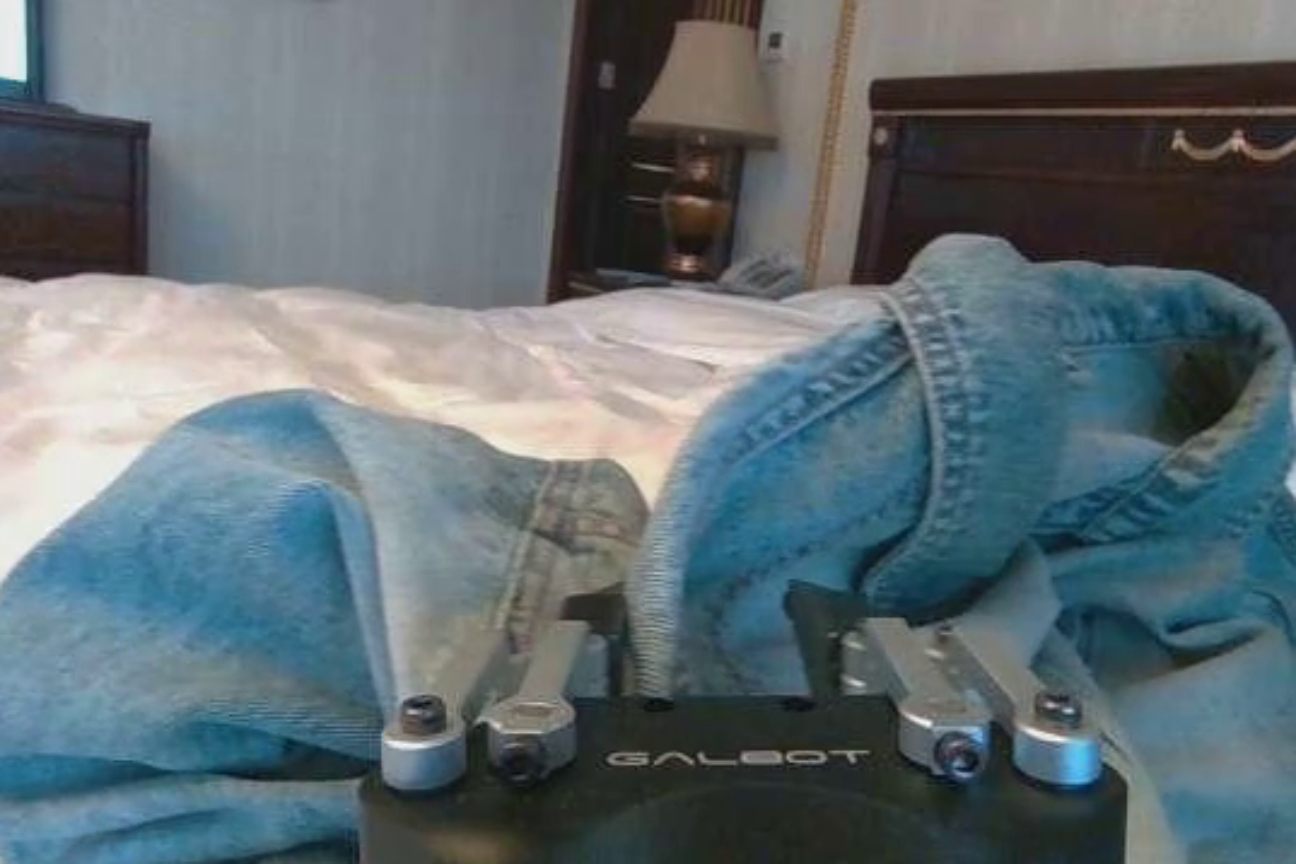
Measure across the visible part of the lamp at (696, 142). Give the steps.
True span ≈ 56.9 cm
Endpoints: (663, 216), (749, 30)
Span in pixels = √((749 − 663)² + (216 − 30)²) = 205 px
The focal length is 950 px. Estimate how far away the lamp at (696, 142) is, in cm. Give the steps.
Depth = focal length × true span ÷ span in pixels = 950 × 56.9 ÷ 205 = 263.7 cm
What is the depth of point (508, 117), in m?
3.776
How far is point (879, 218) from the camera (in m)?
2.447
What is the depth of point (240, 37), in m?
3.176
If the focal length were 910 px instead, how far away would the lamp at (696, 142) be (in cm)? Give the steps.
Depth = focal length × true span ÷ span in pixels = 910 × 56.9 ÷ 205 = 252.6 cm
